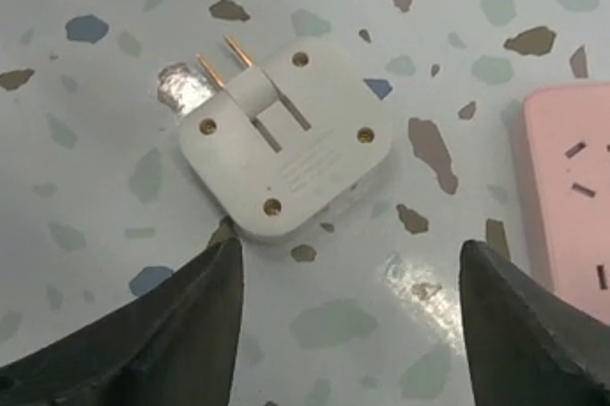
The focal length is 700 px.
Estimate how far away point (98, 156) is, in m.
0.247
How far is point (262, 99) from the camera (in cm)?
24.0
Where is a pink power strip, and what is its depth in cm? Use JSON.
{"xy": [602, 218], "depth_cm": 22.0}
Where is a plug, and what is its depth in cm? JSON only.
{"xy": [292, 136], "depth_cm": 23.6}
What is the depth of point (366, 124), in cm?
23.8
